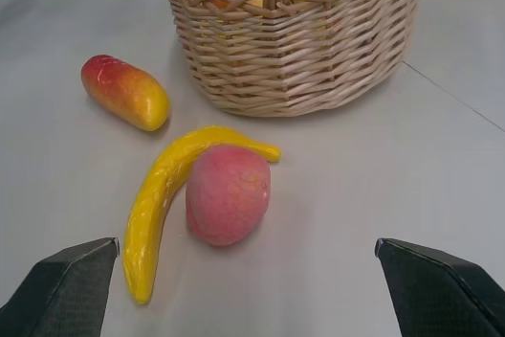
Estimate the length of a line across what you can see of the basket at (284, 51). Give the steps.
Actual size ~ 17.2 cm
Endpoints: (185, 51), (404, 51)
Apparent size = 404 - 185 = 219 px
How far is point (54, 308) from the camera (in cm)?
6.6
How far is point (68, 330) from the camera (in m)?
0.071
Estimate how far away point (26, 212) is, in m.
0.305
